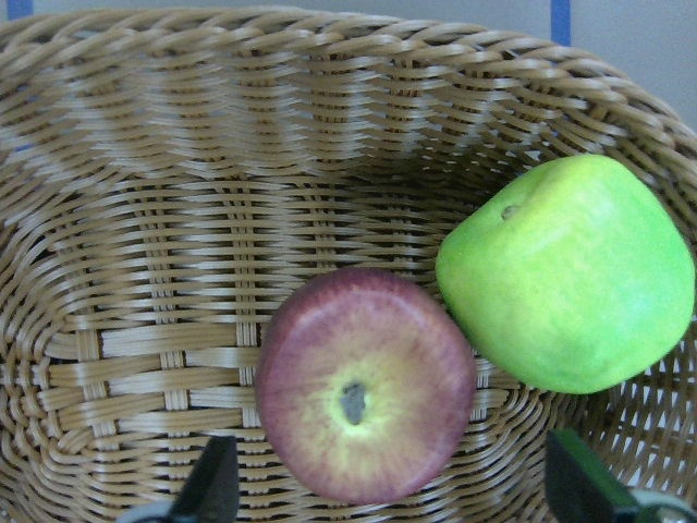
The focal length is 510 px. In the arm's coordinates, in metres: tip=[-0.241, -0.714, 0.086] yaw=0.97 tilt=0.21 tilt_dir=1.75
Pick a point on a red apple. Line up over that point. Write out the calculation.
Red apple: at (365, 384)
Going straight down, the gripper lands at: (388, 443)
Offset right in the image ~ -0.008 m
Offset up in the image ~ 0.020 m
Image right, in the arm's axes = (cos(yaw), sin(yaw)) = (cos(0.97), sin(0.97)) = (0.565, 0.825)
Image up, in the arm's axes = (-sin(yaw), cos(yaw)) = (-0.825, 0.565)
Move = offset right * image right + offset up * image up = -0.008 * (0.565, 0.825) + 0.020 * (-0.825, 0.565) = (-0.021, 0.005) m
New position = tip + move = (-0.241, -0.714) + (-0.021, 0.005) = (-0.262, -0.709) m
Length of the move = sqrt((-0.021)**2 + 0.005**2) = 0.022 m
Lined up before the move (within 0.02 m)? 0.022 >= 0.02, so no
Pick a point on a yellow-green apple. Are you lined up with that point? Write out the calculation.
Yellow-green apple: at (566, 274)
Going straight down, the gripper lands at: (388, 443)
Offset right in the image ~ 0.058 m
Offset up in the image ~ 0.053 m
Image right, in the arm's axes = (cos(yaw), sin(yaw)) = (cos(0.97), sin(0.97)) = (0.565, 0.825)
Image up, in the arm's axes = (-sin(yaw), cos(yaw)) = (-0.825, 0.565)
Move = offset right * image right + offset up * image up = 0.058 * (0.565, 0.825) + 0.053 * (-0.825, 0.565) = (-0.011, 0.078) m
New position = tip + move = (-0.241, -0.714) + (-0.011, 0.078) = (-0.252, -0.636) m
Length of the move = sqrt((-0.011)**2 + 0.078**2) = 0.079 m
Lined up (within 0.02 m)? 0.079 >= 0.02, so no
